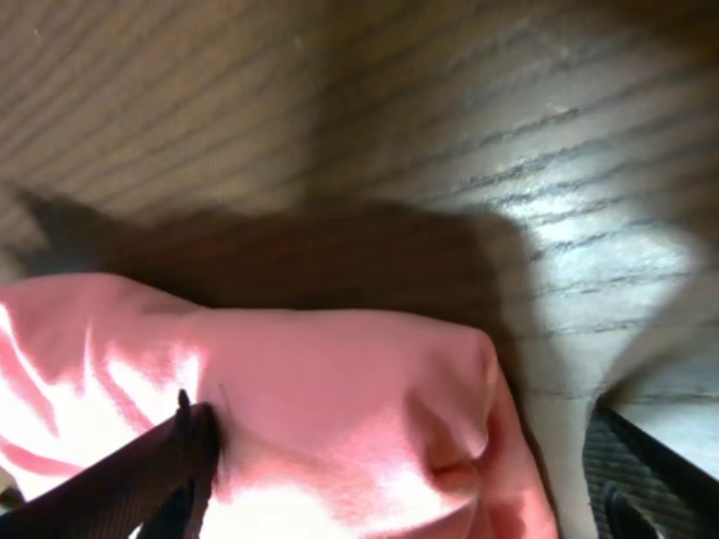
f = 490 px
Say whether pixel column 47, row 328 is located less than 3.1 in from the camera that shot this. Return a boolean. false
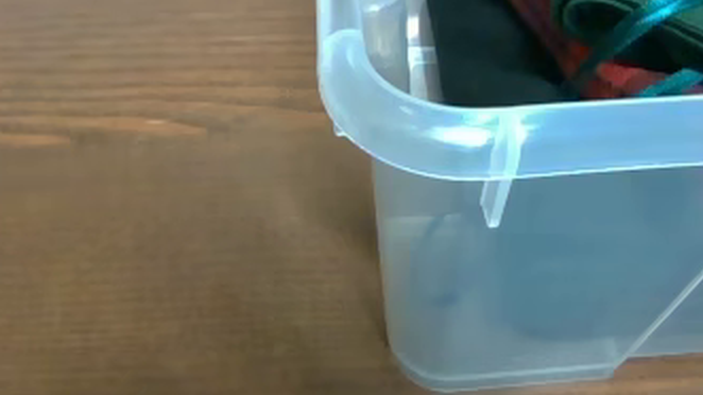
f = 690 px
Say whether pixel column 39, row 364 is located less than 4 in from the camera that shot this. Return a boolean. false
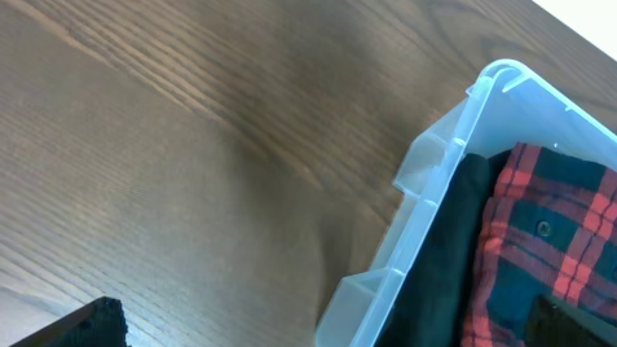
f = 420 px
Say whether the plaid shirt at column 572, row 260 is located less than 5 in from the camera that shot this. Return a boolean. false
